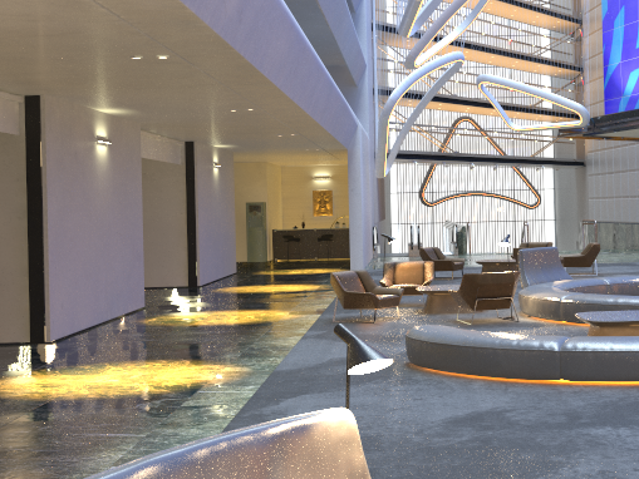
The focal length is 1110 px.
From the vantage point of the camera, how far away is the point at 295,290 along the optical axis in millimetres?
24564

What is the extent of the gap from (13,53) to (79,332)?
6.30 meters

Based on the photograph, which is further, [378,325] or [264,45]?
[378,325]

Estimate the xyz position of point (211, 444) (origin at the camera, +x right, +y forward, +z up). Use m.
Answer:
(-0.35, 3.79, -0.68)

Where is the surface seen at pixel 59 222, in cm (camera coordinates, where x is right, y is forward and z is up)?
(-368, 1639, 25)

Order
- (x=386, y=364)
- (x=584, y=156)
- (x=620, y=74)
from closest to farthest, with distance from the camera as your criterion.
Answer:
(x=386, y=364) → (x=620, y=74) → (x=584, y=156)

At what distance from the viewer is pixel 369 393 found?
10.6m

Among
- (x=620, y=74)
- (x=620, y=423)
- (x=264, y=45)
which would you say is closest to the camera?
(x=620, y=423)

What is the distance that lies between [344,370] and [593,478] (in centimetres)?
535

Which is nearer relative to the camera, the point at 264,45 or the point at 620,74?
the point at 264,45

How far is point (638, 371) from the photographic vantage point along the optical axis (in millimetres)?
10295

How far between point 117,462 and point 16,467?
2.26ft

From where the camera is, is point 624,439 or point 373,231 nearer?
point 624,439

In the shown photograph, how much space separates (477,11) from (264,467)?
27.9m

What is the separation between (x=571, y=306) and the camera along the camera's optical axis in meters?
15.6

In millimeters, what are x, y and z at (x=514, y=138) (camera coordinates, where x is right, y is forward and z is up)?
(9377, 52956, 4873)

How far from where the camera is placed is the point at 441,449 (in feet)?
26.2

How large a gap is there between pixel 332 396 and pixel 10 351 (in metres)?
6.23

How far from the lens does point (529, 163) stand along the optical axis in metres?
54.0

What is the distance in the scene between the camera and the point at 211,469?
12.3ft

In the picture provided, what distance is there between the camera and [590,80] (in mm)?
57379

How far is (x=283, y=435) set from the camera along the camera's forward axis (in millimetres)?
4040

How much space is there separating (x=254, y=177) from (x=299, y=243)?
2.80 meters
